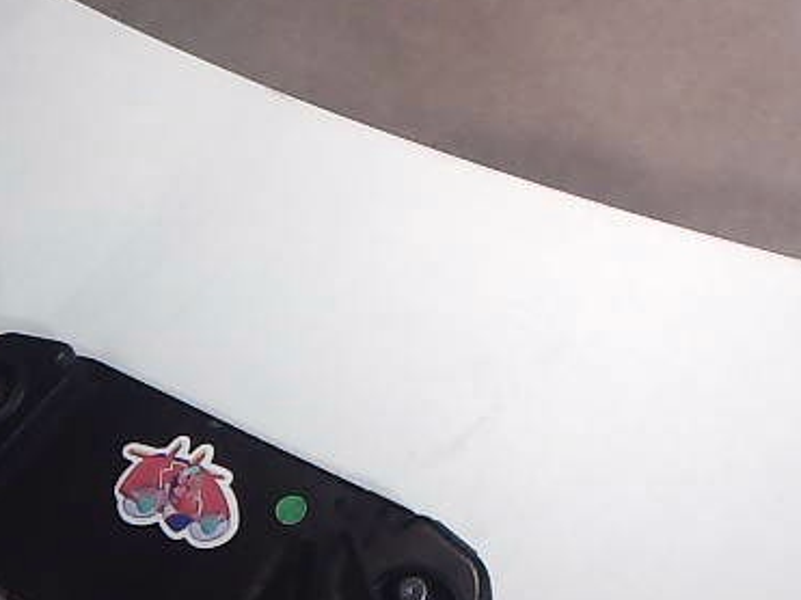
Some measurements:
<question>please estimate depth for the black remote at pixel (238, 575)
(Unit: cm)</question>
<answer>31</answer>
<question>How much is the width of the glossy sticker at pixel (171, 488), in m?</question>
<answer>0.03</answer>
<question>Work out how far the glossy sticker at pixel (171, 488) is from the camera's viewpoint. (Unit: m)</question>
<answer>0.33</answer>
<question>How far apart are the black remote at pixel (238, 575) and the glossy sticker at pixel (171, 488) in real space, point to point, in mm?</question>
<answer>39</answer>
